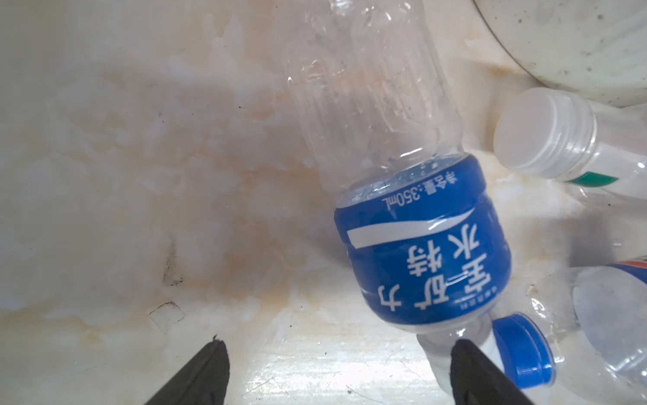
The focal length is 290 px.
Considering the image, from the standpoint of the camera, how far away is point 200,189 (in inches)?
5.63

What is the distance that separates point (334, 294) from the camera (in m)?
0.153

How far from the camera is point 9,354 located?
13.2 centimetres

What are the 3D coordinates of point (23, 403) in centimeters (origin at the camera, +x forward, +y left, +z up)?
(13.2, 12.8, -8.0)

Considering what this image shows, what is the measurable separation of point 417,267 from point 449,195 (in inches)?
0.99

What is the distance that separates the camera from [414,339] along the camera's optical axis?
160 mm

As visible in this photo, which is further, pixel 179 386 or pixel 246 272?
pixel 246 272

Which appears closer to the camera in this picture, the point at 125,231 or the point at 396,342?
the point at 125,231

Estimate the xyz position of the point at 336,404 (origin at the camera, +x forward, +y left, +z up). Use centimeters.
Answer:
(15.3, -0.8, -9.8)

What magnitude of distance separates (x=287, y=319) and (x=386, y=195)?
86 millimetres

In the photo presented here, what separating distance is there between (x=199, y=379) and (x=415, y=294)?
69 mm

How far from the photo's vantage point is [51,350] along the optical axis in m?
0.134

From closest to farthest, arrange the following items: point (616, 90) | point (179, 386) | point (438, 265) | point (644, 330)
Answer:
point (179, 386), point (438, 265), point (644, 330), point (616, 90)

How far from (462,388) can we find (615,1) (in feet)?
0.511

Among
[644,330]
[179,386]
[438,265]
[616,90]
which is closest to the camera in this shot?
[179,386]

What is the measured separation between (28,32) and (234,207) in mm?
113

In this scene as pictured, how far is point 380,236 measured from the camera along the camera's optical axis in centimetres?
10.1

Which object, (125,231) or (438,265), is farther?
(125,231)

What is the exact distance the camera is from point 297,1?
0.150 m

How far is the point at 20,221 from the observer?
132mm

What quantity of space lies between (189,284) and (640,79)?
24.5cm

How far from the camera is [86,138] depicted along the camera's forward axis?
0.135 metres

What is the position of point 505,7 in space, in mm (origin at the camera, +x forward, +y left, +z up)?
(149, -99, 99)
